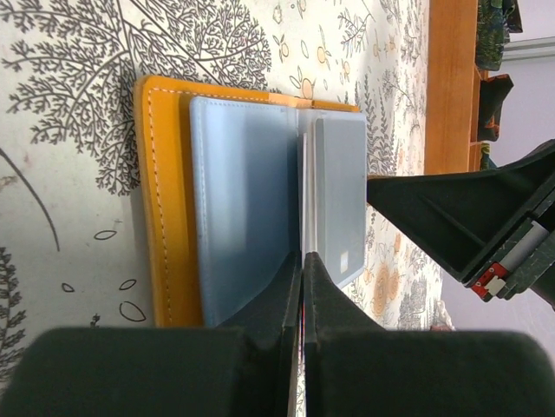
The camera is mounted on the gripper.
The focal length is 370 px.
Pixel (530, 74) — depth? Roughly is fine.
I'd say 26 inches.
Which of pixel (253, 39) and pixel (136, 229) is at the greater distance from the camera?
That would be pixel (253, 39).
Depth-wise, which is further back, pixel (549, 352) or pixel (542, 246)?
The farther one is pixel (549, 352).
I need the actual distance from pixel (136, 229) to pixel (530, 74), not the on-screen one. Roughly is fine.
That's roughly 32 inches.
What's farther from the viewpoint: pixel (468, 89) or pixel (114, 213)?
Pixel (468, 89) is farther.
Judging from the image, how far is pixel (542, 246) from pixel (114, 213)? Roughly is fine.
Just about 8 inches.
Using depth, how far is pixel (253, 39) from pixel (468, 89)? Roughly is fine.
Looks like 13 inches.
